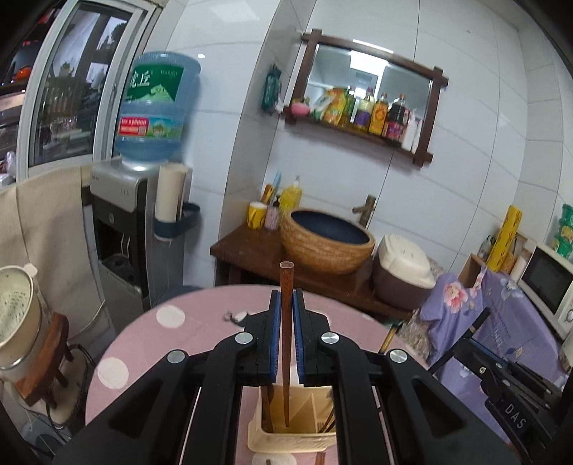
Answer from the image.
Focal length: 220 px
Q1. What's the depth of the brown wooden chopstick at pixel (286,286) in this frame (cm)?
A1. 11.4 cm

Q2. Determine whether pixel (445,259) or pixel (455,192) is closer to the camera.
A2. pixel (455,192)

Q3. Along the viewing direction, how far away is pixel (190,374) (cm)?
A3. 6.2 cm

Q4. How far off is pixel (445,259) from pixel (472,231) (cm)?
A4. 23.7 cm

